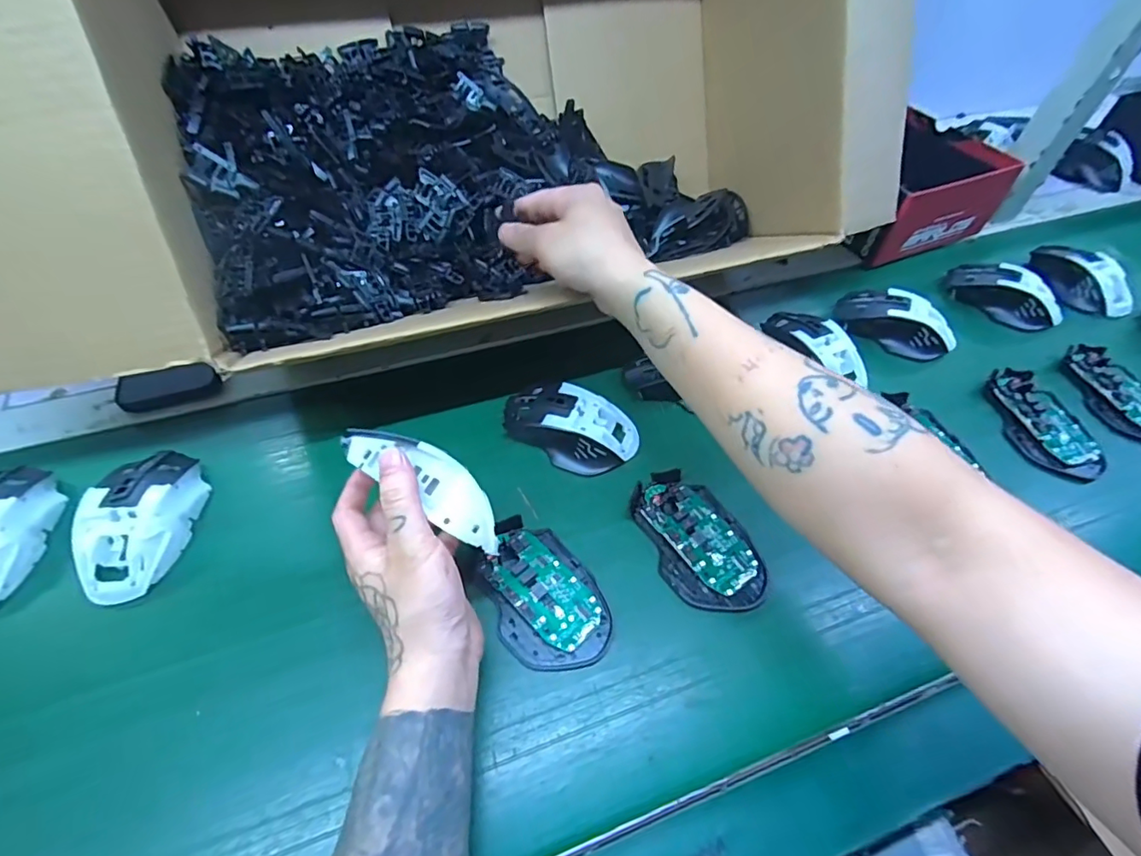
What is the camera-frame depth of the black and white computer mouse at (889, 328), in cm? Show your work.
Opposite edges: (844, 295), (953, 349)
True span across the line of sight ≈ 12.4 cm
Span in pixels = √((953 - 844)² + (349 - 295)²) = 122 px
Focal length ≈ 540 px
Depth = focal length · true span / span in pixels = 540 · 12.4 / 122 = 54.9 cm
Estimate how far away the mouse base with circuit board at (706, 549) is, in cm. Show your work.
Opposite edges: (653, 472), (747, 611)
True span across the line of sight ≈ 12.8 cm
Span in pixels = √((747 - 653)² + (611 - 472)²) = 168 px
Depth = focal length · true span / span in pixels = 540 · 12.8 / 168 = 41.1 cm
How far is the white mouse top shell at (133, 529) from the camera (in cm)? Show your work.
Opposite edges: (141, 459), (141, 597)
True span across the line of sight ≈ 10.0 cm
Span in pixels = 597 - 459 = 138 px
Depth = focal length · true span / span in pixels = 540 · 10.0 / 138 = 39.1 cm
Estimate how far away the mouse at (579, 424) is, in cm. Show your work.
Opposite edges: (517, 393), (626, 463)
True span across the line of sight ≈ 11.0 cm
Span in pixels = √((626 - 517)² + (463 - 393)²) = 130 px
Depth = focal length · true span / span in pixels = 540 · 11.0 / 130 = 45.7 cm
